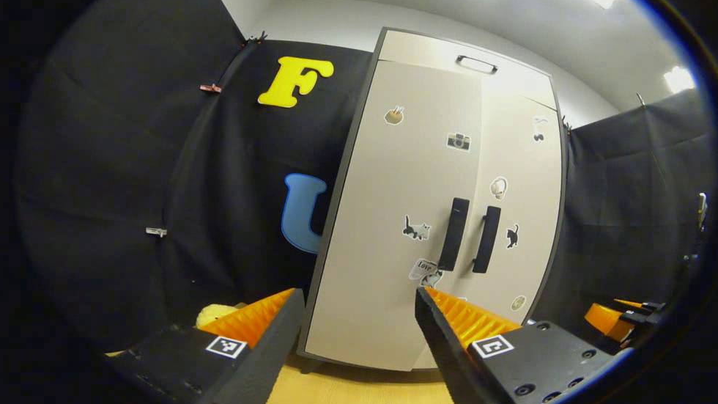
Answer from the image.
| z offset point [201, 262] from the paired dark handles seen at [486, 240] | 0.379 meters |
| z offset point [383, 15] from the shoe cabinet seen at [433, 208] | 0.541 meters |
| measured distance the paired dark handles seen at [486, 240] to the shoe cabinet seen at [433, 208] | 0.131 meters |
